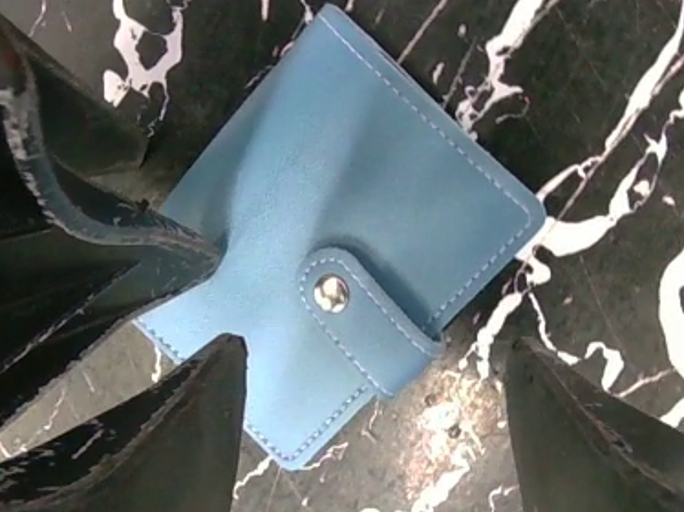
What is the depth value of the surface at (260, 83)?
7.6 in
Tell me the distance from the camera to the surface at (372, 352).
7.2 in
The surface at (644, 174) from the surface at (260, 83), distance?
4.0 in
What distance is the surface at (644, 174) from the camera at?
6.9 in
Given the surface at (408, 511) and the surface at (202, 511), return the one farther from the camera.
The surface at (408, 511)
